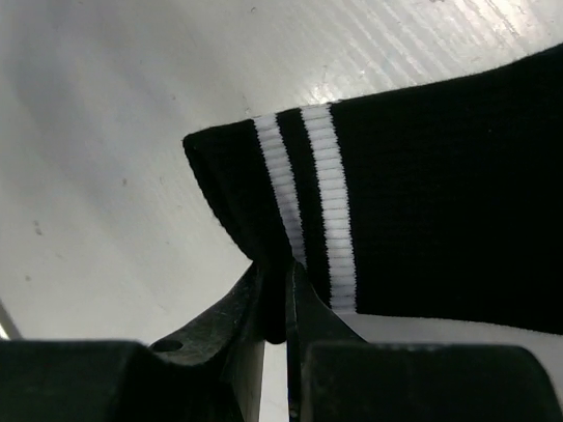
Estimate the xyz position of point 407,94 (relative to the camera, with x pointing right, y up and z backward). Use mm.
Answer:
(38, 34, -120)

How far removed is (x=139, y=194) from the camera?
0.186 metres

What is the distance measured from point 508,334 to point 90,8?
8.01 inches

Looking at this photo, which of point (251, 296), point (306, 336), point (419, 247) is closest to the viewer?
point (306, 336)

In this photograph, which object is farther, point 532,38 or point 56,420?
point 532,38

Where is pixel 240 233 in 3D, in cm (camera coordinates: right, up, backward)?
(-1.5, -0.8, -14.9)

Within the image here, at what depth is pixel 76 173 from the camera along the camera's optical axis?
20.4cm

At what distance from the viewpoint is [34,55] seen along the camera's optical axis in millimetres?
199

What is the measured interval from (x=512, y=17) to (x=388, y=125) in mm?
42

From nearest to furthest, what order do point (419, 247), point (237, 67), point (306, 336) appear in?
point (306, 336)
point (419, 247)
point (237, 67)

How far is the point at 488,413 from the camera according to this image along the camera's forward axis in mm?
29

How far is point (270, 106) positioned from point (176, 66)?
0.145 feet

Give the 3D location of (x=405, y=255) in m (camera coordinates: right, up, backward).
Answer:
(0.040, -0.014, -0.129)

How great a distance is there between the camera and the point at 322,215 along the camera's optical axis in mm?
138

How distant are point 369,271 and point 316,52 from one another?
0.074 metres

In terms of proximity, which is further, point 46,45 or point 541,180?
point 46,45

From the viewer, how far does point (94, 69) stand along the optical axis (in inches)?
7.17

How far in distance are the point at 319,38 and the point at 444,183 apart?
6.0cm

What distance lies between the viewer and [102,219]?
20.2 cm

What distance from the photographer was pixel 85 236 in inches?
8.32

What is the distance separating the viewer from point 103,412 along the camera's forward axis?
3.0 cm

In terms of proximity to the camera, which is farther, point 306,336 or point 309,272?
point 309,272

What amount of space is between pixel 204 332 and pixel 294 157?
0.074 meters
